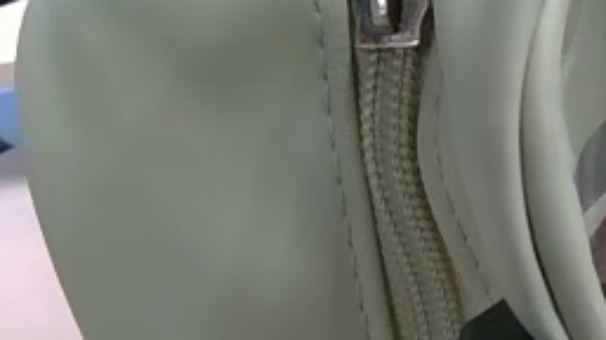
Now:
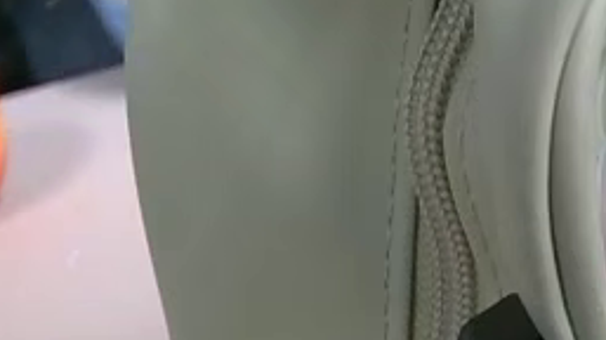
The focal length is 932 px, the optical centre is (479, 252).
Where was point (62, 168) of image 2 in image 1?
out of view
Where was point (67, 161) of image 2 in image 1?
out of view
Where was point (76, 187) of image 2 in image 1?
out of view
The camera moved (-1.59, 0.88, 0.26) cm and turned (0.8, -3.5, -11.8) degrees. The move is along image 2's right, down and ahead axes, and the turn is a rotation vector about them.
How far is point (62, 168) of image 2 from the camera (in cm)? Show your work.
Match in image 1: out of view, so can't triangulate
Depth ≈ 44.8 cm
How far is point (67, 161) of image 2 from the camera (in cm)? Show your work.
Match in image 1: out of view, so can't triangulate
Depth ≈ 45.6 cm
